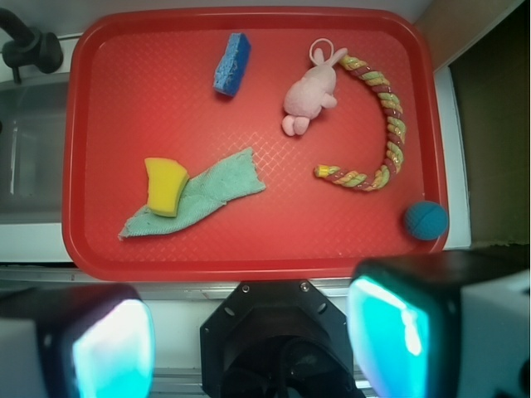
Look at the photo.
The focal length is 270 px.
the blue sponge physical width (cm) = 2.8
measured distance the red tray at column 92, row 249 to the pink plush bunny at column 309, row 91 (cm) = 27.4
